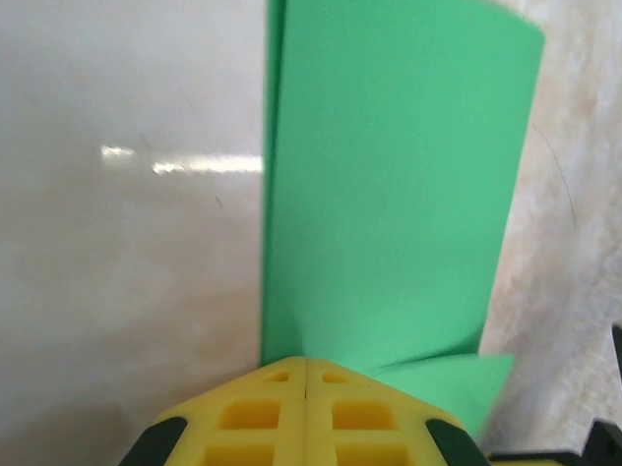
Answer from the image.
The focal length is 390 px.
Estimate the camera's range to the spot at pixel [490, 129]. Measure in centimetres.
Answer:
12.0cm
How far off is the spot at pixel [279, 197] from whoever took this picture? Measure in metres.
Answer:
0.078m
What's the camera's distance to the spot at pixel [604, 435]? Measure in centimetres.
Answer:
16.5cm
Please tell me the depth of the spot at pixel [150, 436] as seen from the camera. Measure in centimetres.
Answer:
5.9cm
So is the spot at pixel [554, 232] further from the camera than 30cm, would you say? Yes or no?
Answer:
no
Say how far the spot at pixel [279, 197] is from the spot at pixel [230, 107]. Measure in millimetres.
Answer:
20mm
